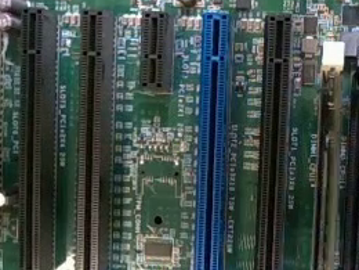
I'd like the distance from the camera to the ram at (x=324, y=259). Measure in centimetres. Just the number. 17.6
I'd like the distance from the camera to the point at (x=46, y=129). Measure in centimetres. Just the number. 19.3
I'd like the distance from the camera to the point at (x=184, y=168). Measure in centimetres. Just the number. 18.9
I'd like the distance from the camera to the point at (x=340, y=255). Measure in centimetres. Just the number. 17.6
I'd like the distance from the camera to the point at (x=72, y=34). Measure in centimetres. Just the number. 19.8
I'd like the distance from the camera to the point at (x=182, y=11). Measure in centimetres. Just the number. 19.1
